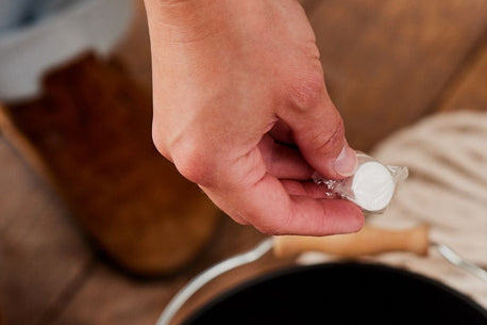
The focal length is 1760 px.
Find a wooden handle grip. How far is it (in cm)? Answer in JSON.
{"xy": [357, 242], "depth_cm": 118.0}
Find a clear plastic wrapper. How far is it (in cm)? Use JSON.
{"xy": [367, 183], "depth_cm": 100.6}
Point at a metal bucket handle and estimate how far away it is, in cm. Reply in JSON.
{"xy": [341, 249], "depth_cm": 118.9}
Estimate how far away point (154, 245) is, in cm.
149.2
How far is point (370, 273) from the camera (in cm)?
121.2
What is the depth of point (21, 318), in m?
1.50
